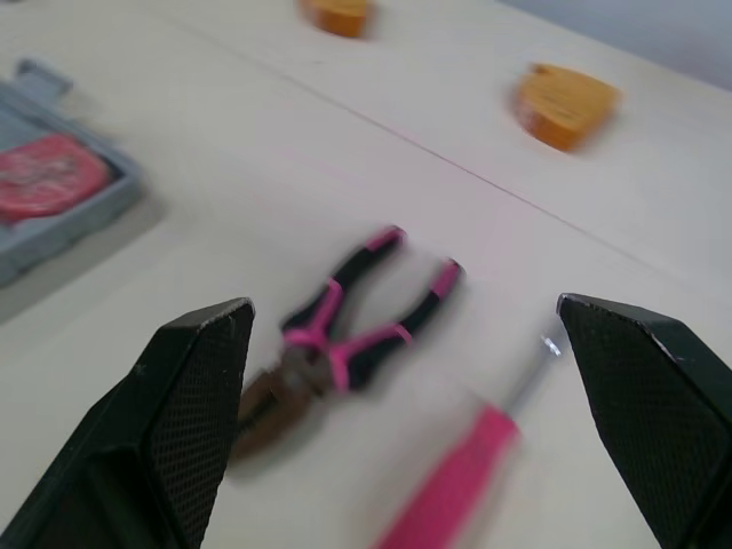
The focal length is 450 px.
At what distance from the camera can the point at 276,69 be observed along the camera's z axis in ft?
1.22

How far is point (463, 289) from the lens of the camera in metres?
0.24

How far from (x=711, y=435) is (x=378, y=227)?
0.21 metres

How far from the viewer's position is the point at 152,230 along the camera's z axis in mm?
238

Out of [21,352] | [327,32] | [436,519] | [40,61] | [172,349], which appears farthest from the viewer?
[327,32]

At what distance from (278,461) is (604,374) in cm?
13.0

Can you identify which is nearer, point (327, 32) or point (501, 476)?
point (501, 476)

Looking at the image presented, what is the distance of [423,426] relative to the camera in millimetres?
188

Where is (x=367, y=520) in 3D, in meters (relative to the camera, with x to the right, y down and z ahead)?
(0.000, 0.090, 0.163)

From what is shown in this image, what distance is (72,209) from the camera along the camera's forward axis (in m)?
0.22

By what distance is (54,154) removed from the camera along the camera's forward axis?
240 mm

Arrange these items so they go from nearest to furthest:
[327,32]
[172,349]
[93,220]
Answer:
1. [172,349]
2. [93,220]
3. [327,32]

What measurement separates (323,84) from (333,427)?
287 mm

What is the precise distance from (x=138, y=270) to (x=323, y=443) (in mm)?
125

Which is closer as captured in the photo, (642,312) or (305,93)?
(642,312)

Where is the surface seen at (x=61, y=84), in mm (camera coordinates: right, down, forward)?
(-192, -118, 278)

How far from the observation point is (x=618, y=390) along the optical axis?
0.259 ft

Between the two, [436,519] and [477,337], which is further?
[477,337]

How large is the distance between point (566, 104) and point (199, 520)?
1.283 feet

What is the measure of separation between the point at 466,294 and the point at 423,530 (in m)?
0.12

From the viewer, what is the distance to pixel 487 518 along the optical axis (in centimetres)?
16.4

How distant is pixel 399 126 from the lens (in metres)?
0.34

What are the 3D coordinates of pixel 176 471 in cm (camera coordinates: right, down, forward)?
(-2.7, 2.8, 6.3)
